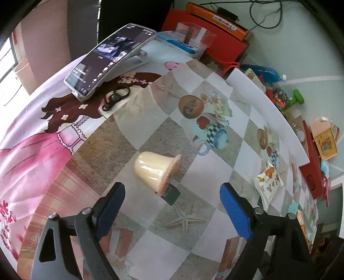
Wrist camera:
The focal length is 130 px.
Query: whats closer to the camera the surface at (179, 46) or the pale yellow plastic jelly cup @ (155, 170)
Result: The closer one is the pale yellow plastic jelly cup @ (155, 170).
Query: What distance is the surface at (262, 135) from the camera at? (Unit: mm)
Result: That's 233 mm.
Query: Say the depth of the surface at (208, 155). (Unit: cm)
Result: Around 17.2 cm.
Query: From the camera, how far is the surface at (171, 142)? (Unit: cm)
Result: The depth is 16.3 cm.
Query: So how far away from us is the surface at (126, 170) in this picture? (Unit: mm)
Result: Close to 132 mm.
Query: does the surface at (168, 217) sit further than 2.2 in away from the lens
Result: Yes.
